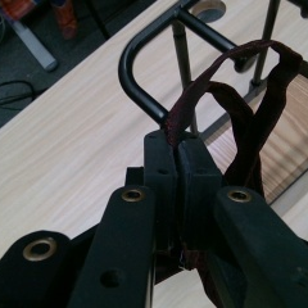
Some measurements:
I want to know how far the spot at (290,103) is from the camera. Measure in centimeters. The camera is 30.7 centimeters from the spot at (290,103).
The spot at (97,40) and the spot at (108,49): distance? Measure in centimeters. Estimated: 104.4 centimeters.
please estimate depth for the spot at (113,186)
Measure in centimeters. Somewhere near 32.7 centimeters.
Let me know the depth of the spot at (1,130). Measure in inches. Estimated at 16.0 inches.
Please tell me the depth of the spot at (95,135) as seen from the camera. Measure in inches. Estimated at 14.3 inches.
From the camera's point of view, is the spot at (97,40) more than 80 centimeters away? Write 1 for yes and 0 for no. 1
